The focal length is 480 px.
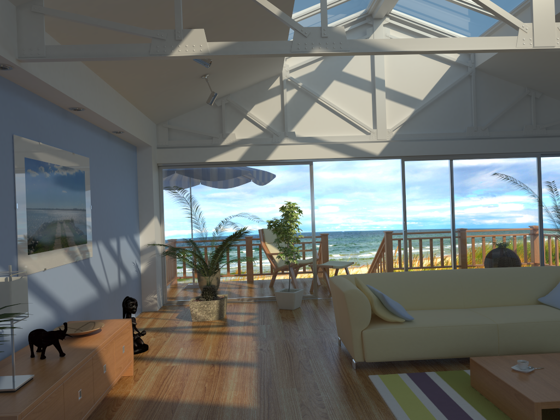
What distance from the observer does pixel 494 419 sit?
286 cm

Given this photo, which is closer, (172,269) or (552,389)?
(552,389)

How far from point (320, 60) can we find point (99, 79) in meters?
3.54

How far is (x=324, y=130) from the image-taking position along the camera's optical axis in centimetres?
698

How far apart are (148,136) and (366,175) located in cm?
834

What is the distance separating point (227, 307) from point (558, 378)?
14.2 ft

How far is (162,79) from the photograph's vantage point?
513 cm

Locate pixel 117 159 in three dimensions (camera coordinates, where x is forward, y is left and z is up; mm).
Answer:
(5550, 1862, 579)

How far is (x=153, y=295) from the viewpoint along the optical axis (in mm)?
6470

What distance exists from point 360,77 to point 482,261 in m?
3.19

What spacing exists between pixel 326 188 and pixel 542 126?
7029mm

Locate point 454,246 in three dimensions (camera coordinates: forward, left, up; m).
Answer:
(7.03, -2.53, -0.53)

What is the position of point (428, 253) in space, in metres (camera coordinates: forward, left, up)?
(7.01, -2.15, -0.63)

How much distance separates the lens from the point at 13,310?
2.37 metres

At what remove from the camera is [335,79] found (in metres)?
6.98

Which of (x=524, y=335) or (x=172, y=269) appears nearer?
(x=524, y=335)

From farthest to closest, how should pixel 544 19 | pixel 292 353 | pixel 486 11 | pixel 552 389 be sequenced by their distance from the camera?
pixel 486 11 > pixel 292 353 > pixel 544 19 > pixel 552 389

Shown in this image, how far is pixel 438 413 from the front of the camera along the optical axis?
9.78ft

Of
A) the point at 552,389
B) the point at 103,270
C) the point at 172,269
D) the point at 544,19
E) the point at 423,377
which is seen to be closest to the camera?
the point at 552,389

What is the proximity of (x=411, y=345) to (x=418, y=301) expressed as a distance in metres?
0.74

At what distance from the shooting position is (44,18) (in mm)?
2877

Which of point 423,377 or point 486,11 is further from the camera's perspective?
point 486,11

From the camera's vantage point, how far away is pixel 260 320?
5721 millimetres
